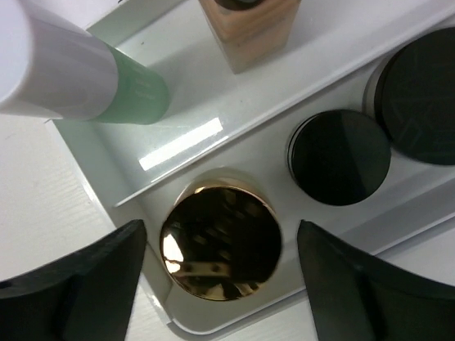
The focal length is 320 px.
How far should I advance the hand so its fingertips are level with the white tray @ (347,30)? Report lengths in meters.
about 0.09 m
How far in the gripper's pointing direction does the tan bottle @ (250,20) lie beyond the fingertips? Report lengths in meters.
about 0.03 m
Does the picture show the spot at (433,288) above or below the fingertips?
below
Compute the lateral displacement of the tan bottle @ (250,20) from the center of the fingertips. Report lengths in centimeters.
1 cm right
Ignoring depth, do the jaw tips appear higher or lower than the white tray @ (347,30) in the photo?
lower
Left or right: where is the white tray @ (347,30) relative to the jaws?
right
